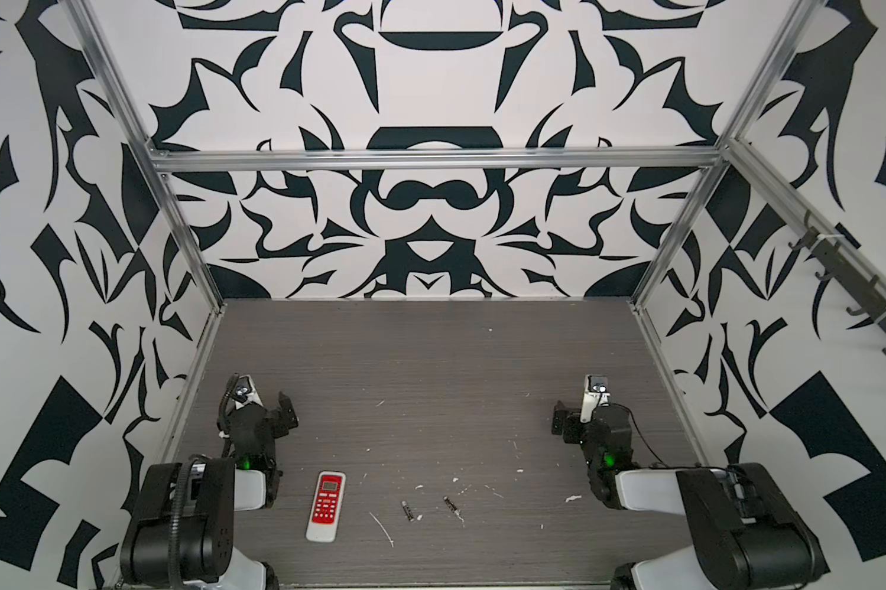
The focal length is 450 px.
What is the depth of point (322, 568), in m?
0.813
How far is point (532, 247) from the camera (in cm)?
115.9
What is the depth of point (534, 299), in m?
1.273
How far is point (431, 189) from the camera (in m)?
1.023
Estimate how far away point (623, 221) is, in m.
1.095
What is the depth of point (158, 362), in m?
1.008
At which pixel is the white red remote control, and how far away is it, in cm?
(327, 502), 86.5 cm
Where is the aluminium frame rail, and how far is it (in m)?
(331, 155), 0.953 m
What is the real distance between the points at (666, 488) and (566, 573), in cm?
32.0
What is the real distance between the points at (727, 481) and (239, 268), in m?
1.114
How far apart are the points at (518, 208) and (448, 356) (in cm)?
39.3
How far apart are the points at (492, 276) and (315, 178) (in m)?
0.525
